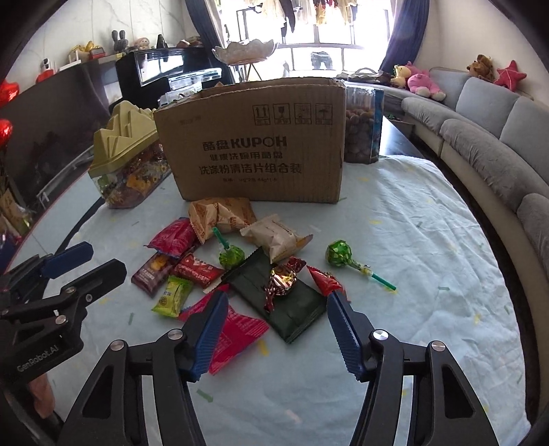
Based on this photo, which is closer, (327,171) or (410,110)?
(327,171)

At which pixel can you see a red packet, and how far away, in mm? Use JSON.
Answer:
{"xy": [236, 336], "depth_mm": 137}

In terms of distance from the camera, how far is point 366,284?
0.587 feet

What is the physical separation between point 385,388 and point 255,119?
233mm

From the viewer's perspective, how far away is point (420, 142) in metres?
1.256

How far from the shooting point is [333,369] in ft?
0.427

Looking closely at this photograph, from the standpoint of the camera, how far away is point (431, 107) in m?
0.924

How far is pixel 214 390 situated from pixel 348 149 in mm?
379

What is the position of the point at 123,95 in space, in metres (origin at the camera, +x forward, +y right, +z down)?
(1.139, -1.322, -1.208)

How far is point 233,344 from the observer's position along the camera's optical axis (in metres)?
0.135

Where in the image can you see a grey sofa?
(497, 144)

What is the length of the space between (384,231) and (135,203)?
0.396m

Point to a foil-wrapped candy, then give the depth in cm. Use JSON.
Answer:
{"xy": [281, 280], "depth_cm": 16.5}

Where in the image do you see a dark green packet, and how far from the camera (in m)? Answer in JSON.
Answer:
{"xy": [292, 306], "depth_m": 0.165}

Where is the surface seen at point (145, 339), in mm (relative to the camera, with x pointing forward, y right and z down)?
(153, -124, 97)

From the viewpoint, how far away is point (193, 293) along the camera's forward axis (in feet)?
0.621

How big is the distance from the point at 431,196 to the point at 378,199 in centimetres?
10.5

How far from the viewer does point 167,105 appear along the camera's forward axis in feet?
0.740

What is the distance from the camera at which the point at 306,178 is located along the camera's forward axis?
0.243 metres

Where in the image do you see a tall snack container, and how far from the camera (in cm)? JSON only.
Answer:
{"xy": [364, 126], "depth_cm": 29.5}

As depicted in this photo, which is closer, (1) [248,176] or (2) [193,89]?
(1) [248,176]

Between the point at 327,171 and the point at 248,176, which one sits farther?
the point at 248,176
